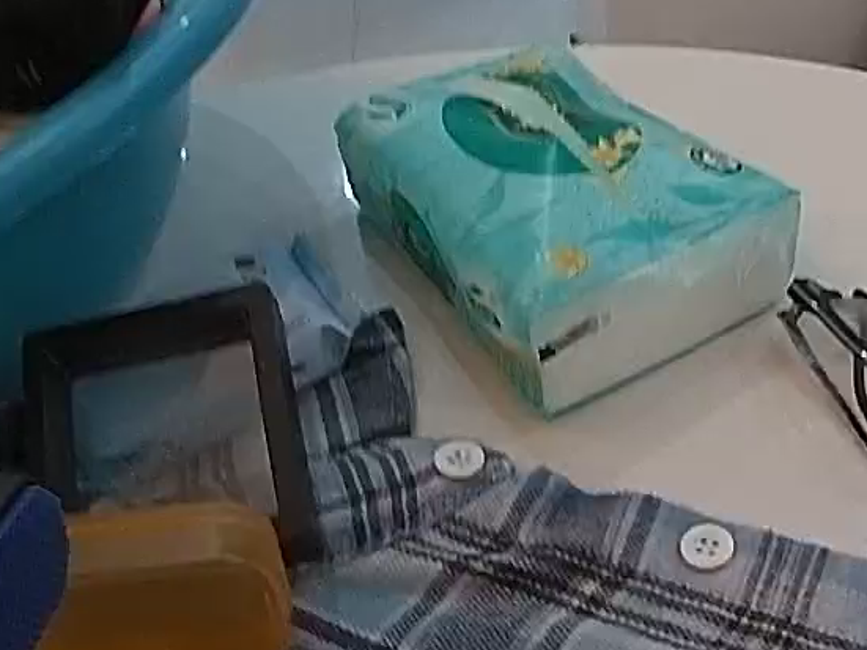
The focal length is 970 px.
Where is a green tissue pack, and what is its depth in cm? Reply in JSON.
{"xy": [593, 236], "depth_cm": 24.1}
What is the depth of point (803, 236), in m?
0.296
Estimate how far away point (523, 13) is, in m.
2.100
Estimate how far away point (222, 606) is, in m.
0.180
